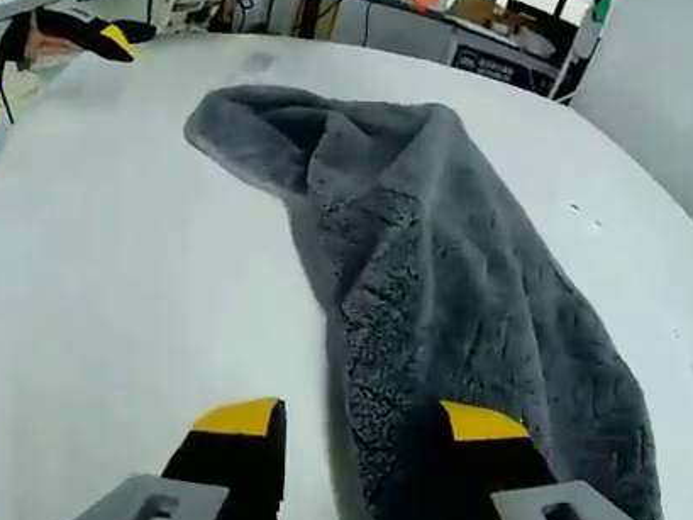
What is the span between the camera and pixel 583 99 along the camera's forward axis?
193.0 centimetres

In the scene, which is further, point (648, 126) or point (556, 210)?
point (648, 126)

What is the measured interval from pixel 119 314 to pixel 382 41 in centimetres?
203.7

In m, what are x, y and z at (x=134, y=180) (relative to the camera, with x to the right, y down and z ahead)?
(-0.149, -0.053, 0.215)

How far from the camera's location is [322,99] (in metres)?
0.291

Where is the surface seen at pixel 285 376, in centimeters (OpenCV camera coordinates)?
(-2.7, 5.3, 15.3)

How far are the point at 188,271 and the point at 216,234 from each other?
1.25 inches

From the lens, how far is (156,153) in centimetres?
24.1

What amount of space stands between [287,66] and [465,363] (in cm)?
44.3

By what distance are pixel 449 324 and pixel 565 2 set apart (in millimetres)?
3883

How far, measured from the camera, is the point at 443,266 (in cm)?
17.4

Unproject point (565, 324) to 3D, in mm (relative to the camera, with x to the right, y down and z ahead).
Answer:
(135, 43, 190)

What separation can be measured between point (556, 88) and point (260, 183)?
97.36 inches

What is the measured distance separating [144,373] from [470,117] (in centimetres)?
48.1

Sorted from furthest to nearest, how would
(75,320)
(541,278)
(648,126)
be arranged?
1. (648,126)
2. (541,278)
3. (75,320)

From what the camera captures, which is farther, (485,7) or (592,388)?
(485,7)

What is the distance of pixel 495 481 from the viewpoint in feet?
0.213

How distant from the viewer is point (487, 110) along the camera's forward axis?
1.645ft

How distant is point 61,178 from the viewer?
0.649 ft

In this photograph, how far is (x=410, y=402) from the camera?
0.401 ft

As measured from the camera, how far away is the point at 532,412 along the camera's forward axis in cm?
13.4

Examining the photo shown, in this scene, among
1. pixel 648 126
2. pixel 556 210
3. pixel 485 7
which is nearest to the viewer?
pixel 556 210

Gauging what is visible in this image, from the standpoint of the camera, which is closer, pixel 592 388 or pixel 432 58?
pixel 592 388
